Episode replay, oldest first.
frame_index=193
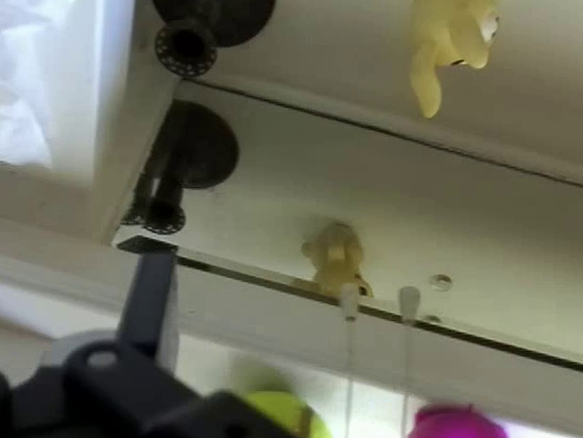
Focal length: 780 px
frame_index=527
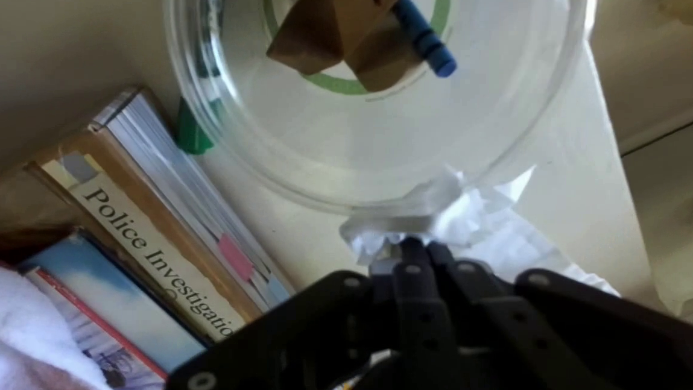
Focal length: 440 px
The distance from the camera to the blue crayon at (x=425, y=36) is 15.7cm.
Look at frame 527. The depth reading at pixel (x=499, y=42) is 21.0cm.
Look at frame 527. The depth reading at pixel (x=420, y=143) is 23.4cm.
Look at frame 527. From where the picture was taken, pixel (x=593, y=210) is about 26.6cm away.
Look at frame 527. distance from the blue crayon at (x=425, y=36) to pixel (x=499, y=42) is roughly 7.1cm
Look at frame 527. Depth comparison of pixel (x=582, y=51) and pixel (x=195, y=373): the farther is pixel (x=582, y=51).
